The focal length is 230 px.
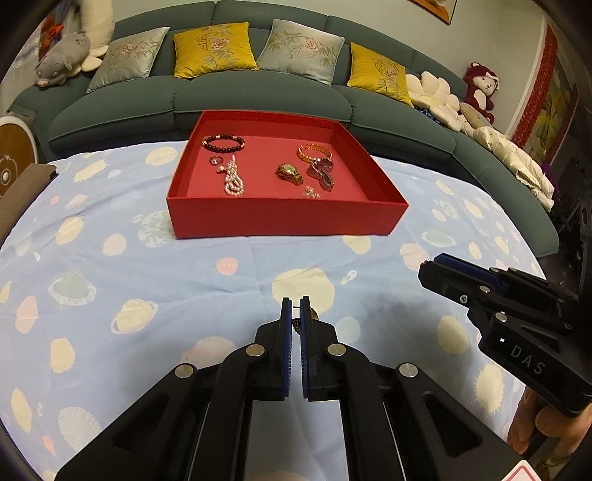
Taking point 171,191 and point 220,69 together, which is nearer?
point 171,191

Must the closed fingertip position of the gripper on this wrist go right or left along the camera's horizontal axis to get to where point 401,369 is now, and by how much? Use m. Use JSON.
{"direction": "right", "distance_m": 0.036}

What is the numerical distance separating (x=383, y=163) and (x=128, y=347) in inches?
18.17

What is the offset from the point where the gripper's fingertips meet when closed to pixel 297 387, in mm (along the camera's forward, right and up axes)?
(9, 0, -62)

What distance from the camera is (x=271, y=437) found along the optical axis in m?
0.112

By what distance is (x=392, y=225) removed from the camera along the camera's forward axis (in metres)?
0.247

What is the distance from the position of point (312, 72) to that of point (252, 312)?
1.227 metres

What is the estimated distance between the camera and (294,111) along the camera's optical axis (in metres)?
0.749

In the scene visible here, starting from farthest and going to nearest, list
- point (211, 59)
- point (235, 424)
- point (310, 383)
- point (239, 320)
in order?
point (211, 59)
point (239, 320)
point (310, 383)
point (235, 424)

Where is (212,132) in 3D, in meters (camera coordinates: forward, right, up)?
(0.332, -0.143, 0.196)

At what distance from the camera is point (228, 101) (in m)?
0.673

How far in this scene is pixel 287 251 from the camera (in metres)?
0.215

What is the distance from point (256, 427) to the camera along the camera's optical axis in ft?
0.378

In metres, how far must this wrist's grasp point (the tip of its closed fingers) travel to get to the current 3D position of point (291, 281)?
0.065

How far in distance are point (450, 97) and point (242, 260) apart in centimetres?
197.8

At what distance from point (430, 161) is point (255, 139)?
108.0 centimetres

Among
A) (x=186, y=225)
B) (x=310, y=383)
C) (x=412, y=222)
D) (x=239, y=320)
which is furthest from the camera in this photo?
(x=412, y=222)

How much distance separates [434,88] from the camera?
3.593 feet

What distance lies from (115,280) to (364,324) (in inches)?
8.80

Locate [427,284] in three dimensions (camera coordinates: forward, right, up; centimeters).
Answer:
(13.0, 8.4, -2.3)

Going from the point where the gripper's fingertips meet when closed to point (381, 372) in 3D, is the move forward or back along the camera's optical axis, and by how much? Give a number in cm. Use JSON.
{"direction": "back", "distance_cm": 5.9}

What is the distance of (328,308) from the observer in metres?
0.186

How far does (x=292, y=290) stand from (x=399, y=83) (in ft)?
4.710

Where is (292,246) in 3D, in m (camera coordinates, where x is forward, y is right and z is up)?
(0.221, -0.005, 0.002)

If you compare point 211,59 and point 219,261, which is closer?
point 219,261

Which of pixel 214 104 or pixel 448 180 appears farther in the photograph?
pixel 214 104

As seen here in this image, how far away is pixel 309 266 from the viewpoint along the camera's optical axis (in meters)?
0.209
